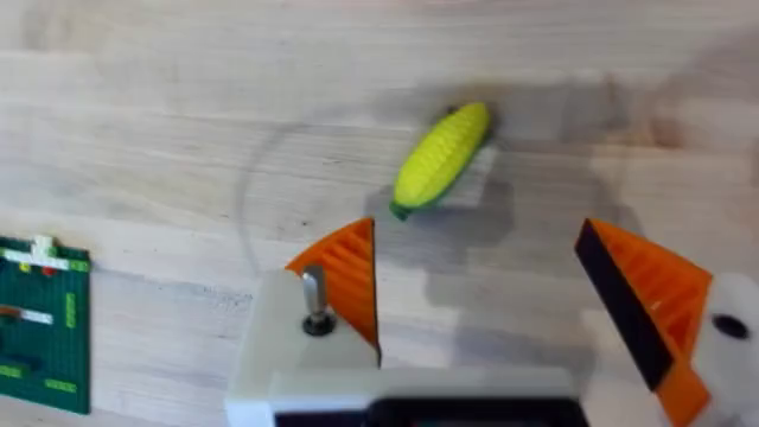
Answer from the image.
Does a 2 cm opening suffice to grasp the vegetable across its width? Yes or no? No
How far is the vegetable at column 441, row 157 from the green circuit board at column 42, row 320 in centimetres? About 39.2 cm
How much distance separates the camera from the vegetable in centimetres? About 27.6 cm
